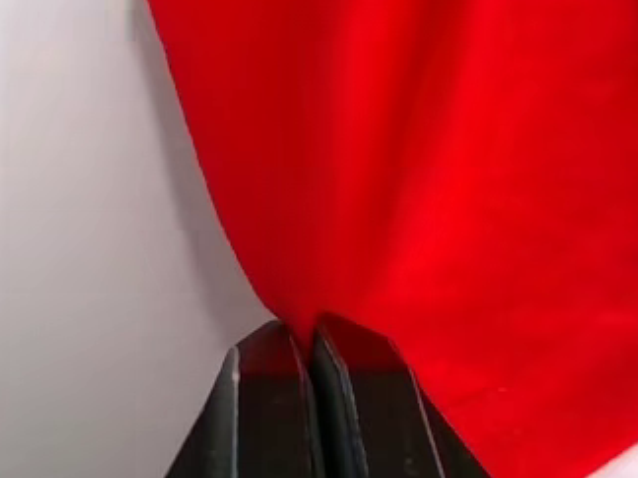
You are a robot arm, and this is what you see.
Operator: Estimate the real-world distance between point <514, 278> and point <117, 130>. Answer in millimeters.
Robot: 72 mm
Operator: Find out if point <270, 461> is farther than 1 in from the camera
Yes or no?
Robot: Yes
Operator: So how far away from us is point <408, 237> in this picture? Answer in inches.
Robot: 4.6 in
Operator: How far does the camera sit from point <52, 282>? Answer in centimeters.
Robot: 12.5 cm
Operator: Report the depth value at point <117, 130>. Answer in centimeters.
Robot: 13.5 cm
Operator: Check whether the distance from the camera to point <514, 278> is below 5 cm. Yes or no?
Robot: No
